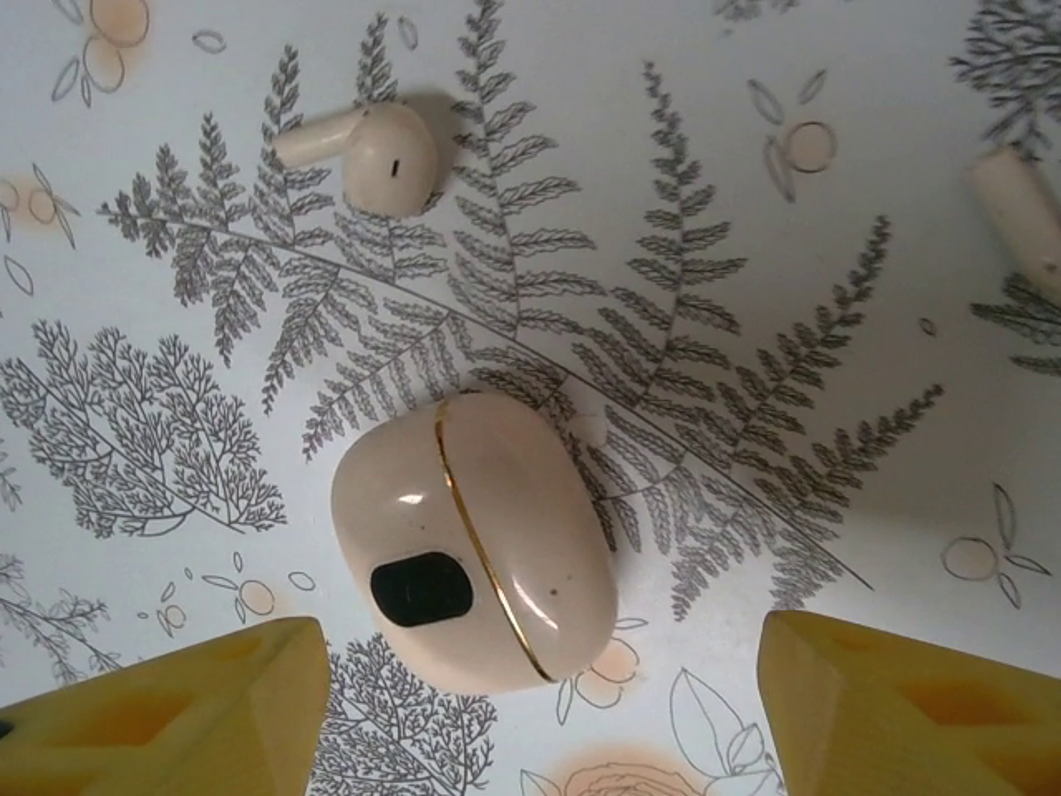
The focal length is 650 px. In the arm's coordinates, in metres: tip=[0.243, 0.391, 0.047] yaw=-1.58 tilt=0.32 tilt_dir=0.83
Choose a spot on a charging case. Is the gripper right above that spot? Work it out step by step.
Charging case: at (473, 538)
Where the gripper would land: (560, 601)
Gap right in the image ≈ -0.013 m
Gap up in the image ≈ 0.011 m
Image right, in the arm's axes = (cos(yaw), sin(yaw)) = (cos(-1.58), sin(-1.58)) = (-0.009, -1.000)
Image up, in the arm's axes = (-sin(yaw), cos(yaw)) = (1.000, -0.009)
Move = gap right × image right + gap up × image up = -0.013 × (-0.009, -1.000) + 0.011 × (1.000, -0.009) = (0.011, 0.013) m
New position = tip + move = (0.243, 0.391) + (0.011, 0.013) = (0.254, 0.404) m
Distance to move = √(0.011² + 0.013²) = 0.017 m
Lined up (within 0.02 m)? 0.017 < 0.02, so yes
